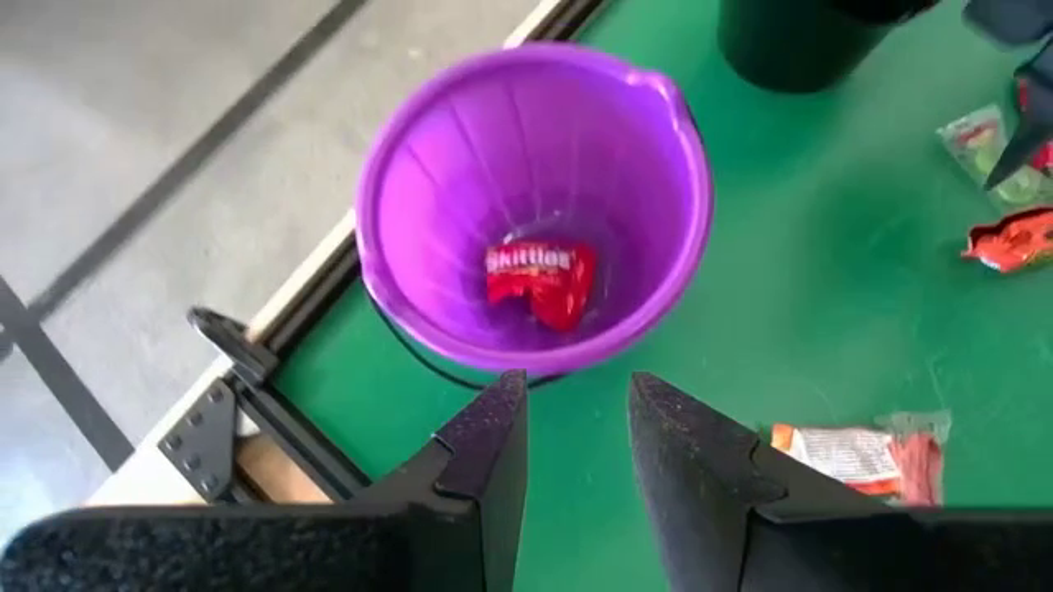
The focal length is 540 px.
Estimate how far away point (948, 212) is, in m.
0.36
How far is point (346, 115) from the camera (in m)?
1.44
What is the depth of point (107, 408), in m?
1.29
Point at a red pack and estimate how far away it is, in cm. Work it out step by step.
Position in the image: (538, 270)
Endpoints: (487, 280), (589, 288)
Size in the image = √((589 − 487)² + (288 − 280)²) = 102 px
True size ≈ 6.7 cm
Depth = focal length × true size ÷ size in the image = 540 × 6.7 ÷ 102 = 35.5 cm
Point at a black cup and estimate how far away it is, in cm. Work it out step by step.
Position in the image: (795, 41)
Endpoints: (721, 46), (874, 46)
Size in the image = 874 − 721 = 153 px
True size ≈ 10.2 cm
Depth = focal length × true size ÷ size in the image = 540 × 10.2 ÷ 153 = 36.0 cm
